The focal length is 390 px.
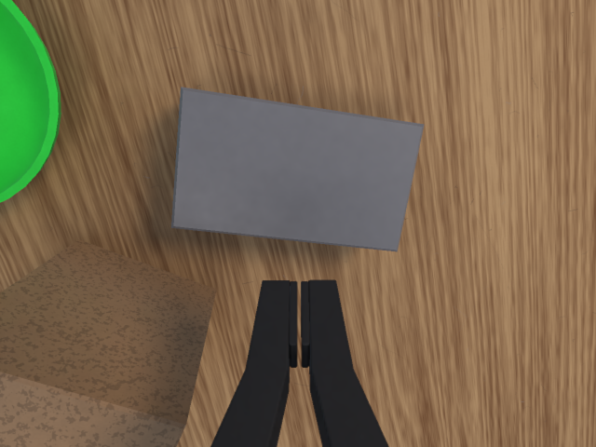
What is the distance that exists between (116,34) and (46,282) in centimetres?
10.3

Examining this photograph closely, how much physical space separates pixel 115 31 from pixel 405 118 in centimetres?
13.1

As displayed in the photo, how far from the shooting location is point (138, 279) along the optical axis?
0.171 m

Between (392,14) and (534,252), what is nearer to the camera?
(392,14)

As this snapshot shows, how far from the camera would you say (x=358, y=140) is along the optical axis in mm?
153

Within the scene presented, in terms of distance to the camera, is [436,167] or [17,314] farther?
[436,167]

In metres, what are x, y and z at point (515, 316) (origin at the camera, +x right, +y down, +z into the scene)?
(0.121, 0.051, 0.219)

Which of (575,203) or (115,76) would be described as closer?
(115,76)

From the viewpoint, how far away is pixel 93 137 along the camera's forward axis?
172 mm

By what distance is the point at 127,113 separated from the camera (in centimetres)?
17.1

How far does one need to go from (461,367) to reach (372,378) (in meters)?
0.052

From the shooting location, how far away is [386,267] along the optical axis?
0.203 metres

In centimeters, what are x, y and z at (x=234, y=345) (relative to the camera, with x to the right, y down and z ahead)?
(-3.3, 6.4, 20.5)

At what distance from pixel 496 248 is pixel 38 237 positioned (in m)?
0.225

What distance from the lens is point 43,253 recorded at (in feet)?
0.600

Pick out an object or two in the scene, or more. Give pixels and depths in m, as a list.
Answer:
- box (100,352): 0.120 m
- block (291,171): 0.153 m

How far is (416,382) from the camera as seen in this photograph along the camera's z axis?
22.3 centimetres

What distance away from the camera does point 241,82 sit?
0.173m
